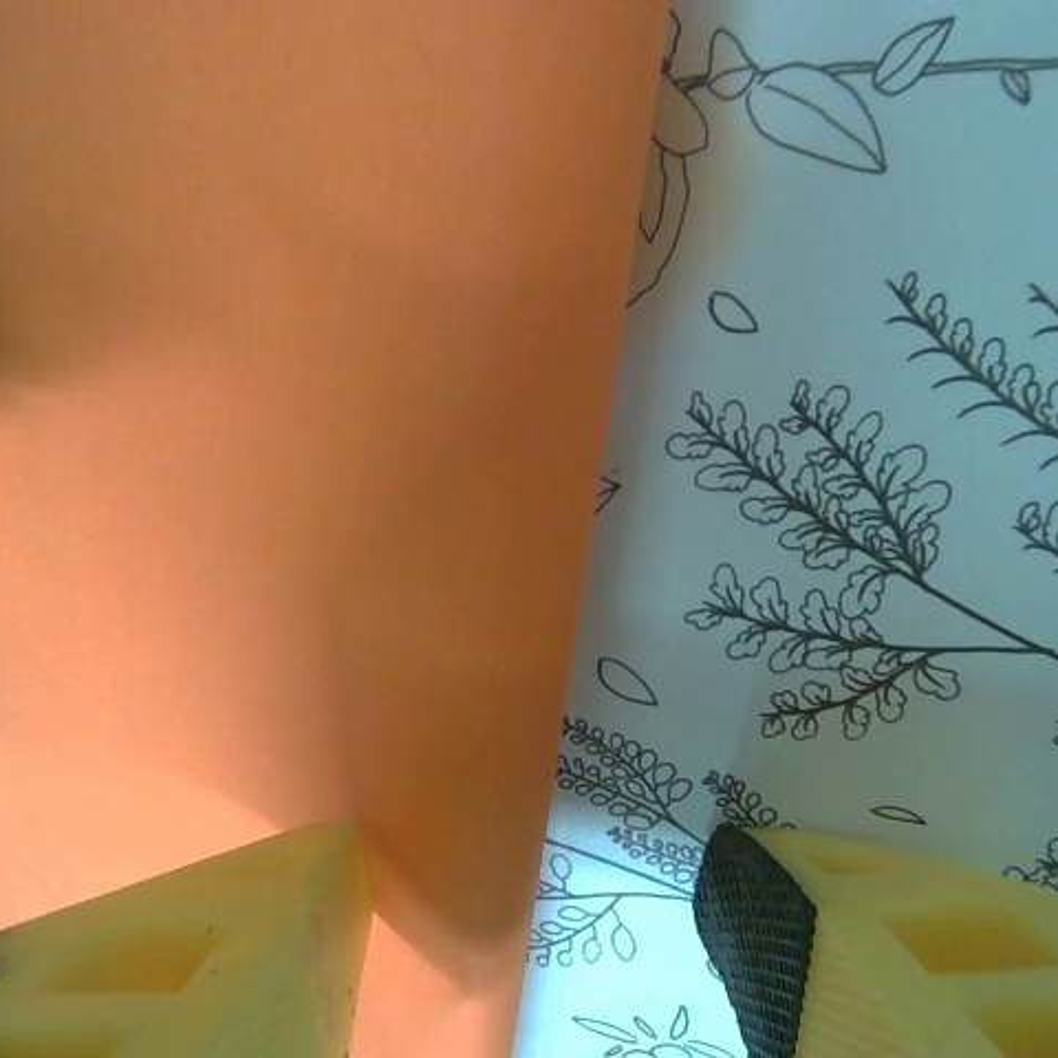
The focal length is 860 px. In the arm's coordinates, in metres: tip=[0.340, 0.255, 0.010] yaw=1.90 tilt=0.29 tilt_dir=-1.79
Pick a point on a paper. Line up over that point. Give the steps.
Paper: at (920, 585)
Spot straight below the gripper: (559, 851)
Error right in the image ≈ 0.033 m
Error up in the image ≈ 0.033 m
Image right, in the arm's axes = (cos(yaw), sin(yaw)) = (cos(1.90), sin(1.90)) = (-0.323, 0.946)
Image up, in the arm's axes = (-sin(yaw), cos(yaw)) = (-0.946, -0.323)
Move = error right × image right + error up × image up = 0.033 × (-0.323, 0.946) + 0.033 × (-0.946, -0.323) = (-0.042, 0.021) m
Goal = tip + move = (0.340, 0.255) + (-0.042, 0.021) = (0.298, 0.276) m
Length of the move = √((-0.042)² + 0.021²) = 0.047 m
Lined up before the move (within 0.02 m)? 0.047 ≥ 0.02, so no
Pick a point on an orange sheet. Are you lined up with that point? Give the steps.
Orange sheet: at (234, 296)
Spot straight below the gripper: (559, 851)
Error right in the image ≈ -0.031 m
Error up in the image ≈ 0.059 m
Image right, in the arm's axes = (cos(yaw), sin(yaw)) = (cos(1.90), sin(1.90)) = (-0.323, 0.946)
Image up, in the arm's axes = (-sin(yaw), cos(yaw)) = (-0.946, -0.323)
Move = error right × image right + error up × image up = -0.031 × (-0.323, 0.946) + 0.059 × (-0.946, -0.323) = (-0.046, -0.048) m
Goal = tip + move = (0.340, 0.255) + (-0.046, -0.048) = (0.294, 0.207) m
Length of the move = √((-0.046)² + (-0.048)²) = 0.066 m
Lined up (within 0.02 m)? 0.066 ≥ 0.02, so no
